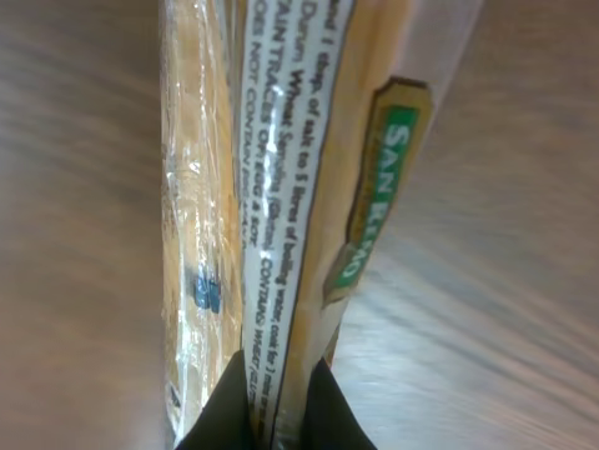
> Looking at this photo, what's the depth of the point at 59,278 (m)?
0.136 meters.
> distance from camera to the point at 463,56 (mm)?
120 millimeters.
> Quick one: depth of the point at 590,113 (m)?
0.131 meters.
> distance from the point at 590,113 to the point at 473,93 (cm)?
3.9 centimeters.
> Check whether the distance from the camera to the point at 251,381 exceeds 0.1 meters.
No.
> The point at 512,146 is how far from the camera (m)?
0.133 meters.
